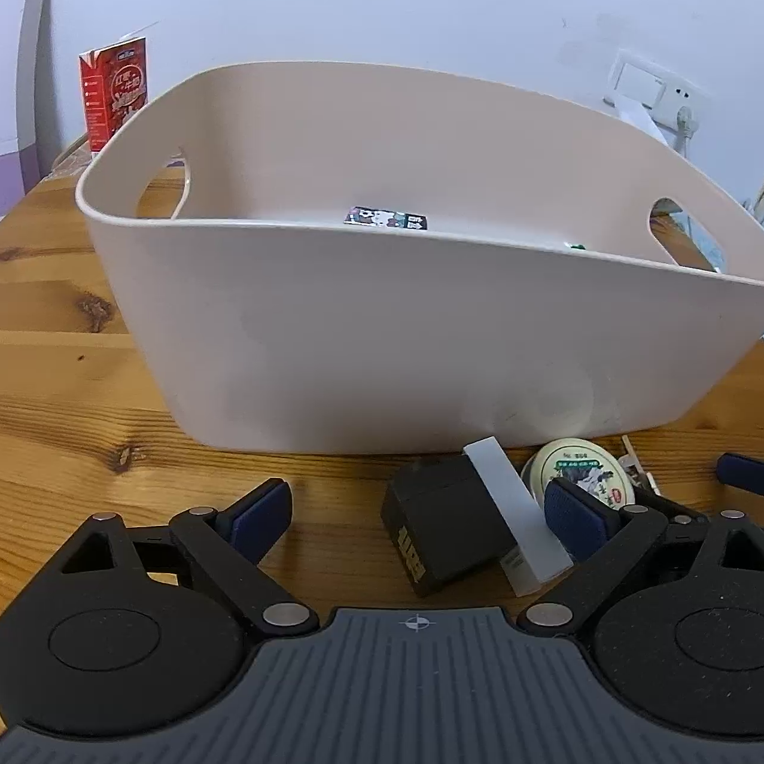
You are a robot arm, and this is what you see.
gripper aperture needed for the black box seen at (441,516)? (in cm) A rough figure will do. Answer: The black box seen at (441,516): about 4 centimetres.
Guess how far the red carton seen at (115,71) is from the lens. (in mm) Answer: Somewhere near 246 millimetres.
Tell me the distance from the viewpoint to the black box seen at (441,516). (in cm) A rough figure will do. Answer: Around 14 centimetres.
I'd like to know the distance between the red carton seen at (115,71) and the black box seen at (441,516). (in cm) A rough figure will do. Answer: About 42 centimetres.
